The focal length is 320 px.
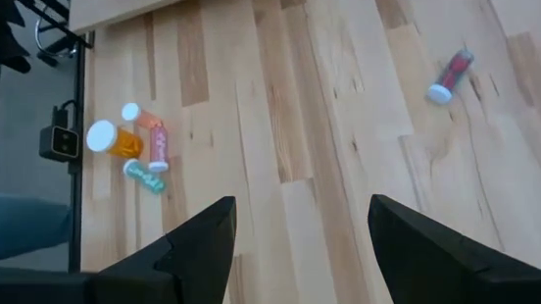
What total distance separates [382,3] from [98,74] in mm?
475

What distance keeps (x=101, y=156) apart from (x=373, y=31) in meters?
0.451

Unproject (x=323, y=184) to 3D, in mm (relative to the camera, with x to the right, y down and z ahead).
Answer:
(67, 41, 396)

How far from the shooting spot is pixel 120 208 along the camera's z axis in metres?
0.471

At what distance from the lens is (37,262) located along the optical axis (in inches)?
54.99

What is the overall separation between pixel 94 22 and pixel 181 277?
58.4cm

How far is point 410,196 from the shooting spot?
364 mm

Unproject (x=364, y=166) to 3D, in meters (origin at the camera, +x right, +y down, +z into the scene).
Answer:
(0.115, 0.018, 0.388)

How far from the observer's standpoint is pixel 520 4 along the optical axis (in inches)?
15.07

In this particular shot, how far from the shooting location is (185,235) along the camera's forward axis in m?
0.074

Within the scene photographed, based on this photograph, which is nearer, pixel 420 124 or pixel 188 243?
pixel 188 243

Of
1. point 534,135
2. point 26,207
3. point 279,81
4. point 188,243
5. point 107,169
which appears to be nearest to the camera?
point 188,243

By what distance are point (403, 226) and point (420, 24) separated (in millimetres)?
416

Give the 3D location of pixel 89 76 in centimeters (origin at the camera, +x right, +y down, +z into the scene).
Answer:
(-31.7, -13.3, 55.8)

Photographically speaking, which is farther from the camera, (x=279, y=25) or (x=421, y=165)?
(x=279, y=25)

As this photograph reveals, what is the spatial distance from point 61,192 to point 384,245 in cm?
180.4

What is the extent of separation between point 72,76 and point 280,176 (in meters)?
1.758

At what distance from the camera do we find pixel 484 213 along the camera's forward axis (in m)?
0.339

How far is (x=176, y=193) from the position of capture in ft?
1.480

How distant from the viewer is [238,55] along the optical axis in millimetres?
481

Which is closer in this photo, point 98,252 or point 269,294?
point 269,294

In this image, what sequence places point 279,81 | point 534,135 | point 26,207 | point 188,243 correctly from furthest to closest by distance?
point 26,207 > point 279,81 > point 534,135 > point 188,243

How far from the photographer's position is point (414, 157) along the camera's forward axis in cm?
37.4
